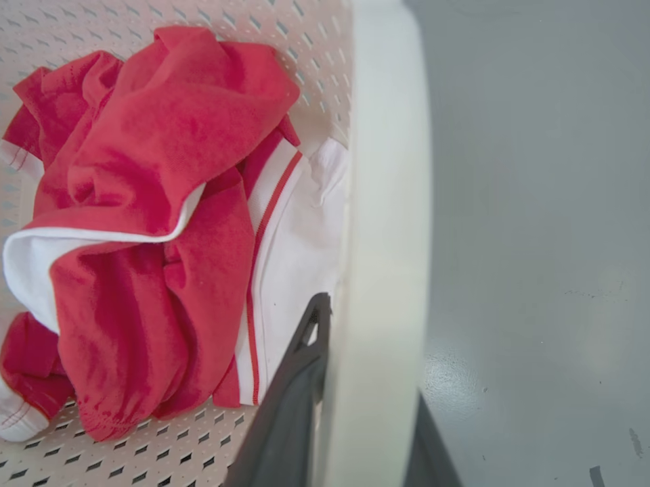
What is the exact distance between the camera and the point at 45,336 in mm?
172

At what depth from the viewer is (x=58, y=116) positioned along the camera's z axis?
0.203 m

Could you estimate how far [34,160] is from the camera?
22.6cm

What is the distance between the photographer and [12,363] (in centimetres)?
15.9

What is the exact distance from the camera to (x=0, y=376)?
0.153 meters

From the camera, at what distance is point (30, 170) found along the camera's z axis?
0.228m

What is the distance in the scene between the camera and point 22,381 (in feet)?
0.529

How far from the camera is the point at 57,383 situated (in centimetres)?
17.7
